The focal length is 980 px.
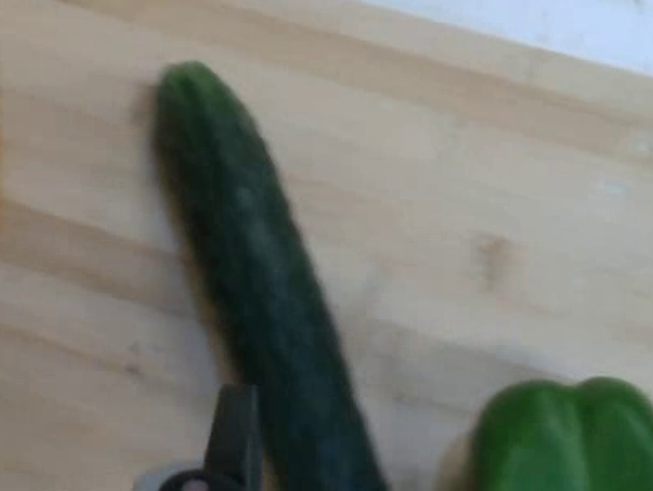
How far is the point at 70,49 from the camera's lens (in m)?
0.410

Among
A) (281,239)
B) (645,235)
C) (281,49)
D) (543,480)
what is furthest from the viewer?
(281,49)

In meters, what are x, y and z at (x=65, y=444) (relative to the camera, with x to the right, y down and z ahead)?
(-0.091, 0.069, 0.339)

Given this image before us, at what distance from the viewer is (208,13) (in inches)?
16.47

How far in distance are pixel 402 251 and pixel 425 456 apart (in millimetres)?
78

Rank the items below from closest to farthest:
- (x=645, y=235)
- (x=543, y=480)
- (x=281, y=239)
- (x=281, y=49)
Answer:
(x=543, y=480) → (x=281, y=239) → (x=645, y=235) → (x=281, y=49)

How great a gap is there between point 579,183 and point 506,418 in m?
0.125

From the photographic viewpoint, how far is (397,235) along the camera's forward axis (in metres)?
0.376

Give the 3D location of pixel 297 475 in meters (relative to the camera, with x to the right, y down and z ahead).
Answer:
(-0.009, 0.071, 0.304)

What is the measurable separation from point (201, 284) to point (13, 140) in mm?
100

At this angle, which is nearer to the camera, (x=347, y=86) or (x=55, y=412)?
(x=55, y=412)

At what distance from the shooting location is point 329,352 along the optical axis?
0.322 metres

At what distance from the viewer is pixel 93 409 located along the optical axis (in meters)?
0.345

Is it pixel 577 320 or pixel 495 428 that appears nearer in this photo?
pixel 495 428

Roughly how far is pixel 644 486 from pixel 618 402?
0.025 metres

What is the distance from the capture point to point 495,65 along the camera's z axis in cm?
40.9

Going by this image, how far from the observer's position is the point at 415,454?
0.340 meters

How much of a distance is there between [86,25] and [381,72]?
0.127 metres

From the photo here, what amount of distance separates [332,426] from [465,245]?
10.0 cm

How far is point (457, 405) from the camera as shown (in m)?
0.348

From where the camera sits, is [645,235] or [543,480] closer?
[543,480]

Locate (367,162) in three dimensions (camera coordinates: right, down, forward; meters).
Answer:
(0.016, -0.033, 0.389)

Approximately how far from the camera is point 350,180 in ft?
1.265
